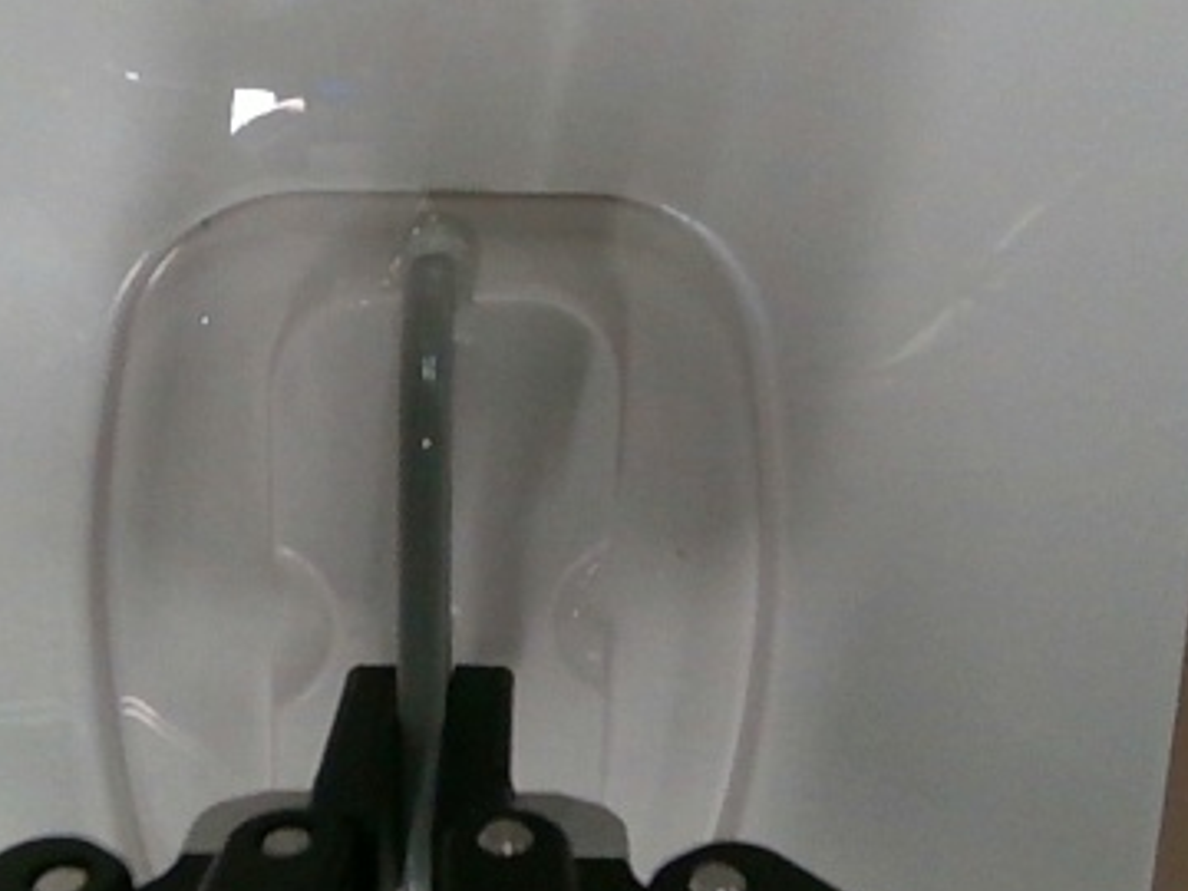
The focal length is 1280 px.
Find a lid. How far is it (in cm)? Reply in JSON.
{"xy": [219, 480], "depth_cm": 20.7}
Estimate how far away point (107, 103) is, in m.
0.200
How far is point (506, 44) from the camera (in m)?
0.209
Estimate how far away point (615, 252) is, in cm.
21.8
